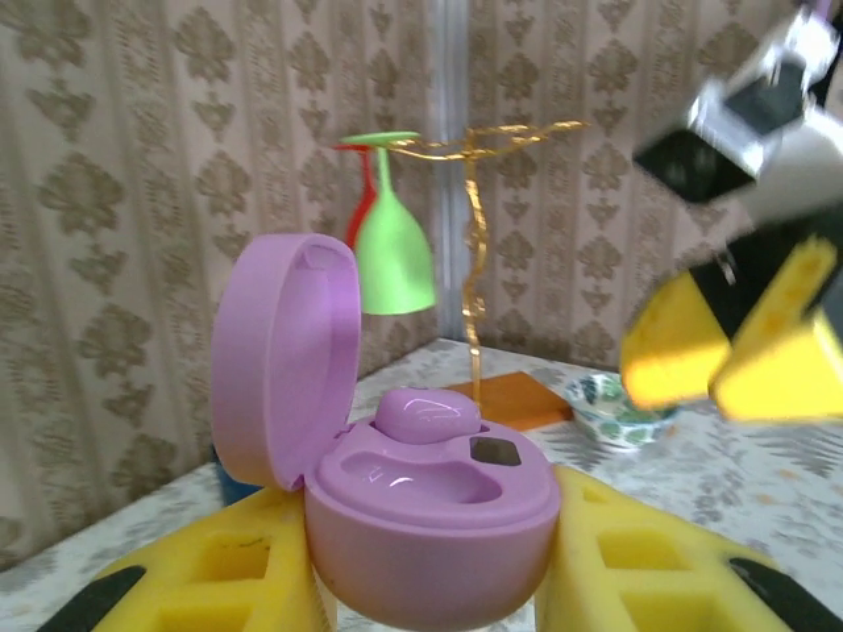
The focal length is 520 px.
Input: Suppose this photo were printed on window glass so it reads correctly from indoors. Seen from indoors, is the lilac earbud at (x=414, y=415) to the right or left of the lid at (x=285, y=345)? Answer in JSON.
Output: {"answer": "right"}
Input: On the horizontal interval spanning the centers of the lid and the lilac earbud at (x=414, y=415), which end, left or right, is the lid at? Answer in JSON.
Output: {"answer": "left"}
